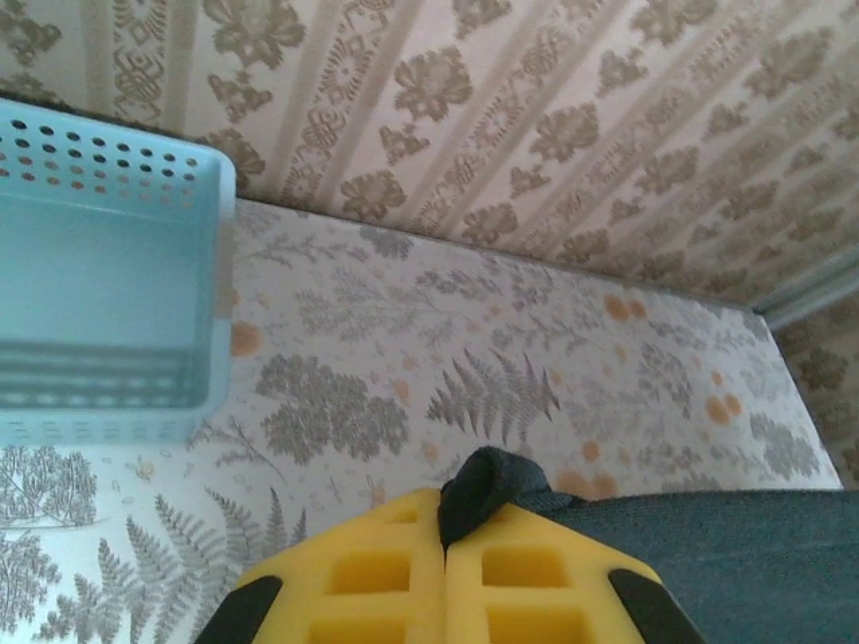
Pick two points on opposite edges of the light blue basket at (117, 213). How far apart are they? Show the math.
Actual size ~ 21.4 cm
Opposite edges: (117, 126), (117, 442)
Apparent size = 442 - 126 = 316 px
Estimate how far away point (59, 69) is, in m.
0.375
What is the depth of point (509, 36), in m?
0.396
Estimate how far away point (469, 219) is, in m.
0.579
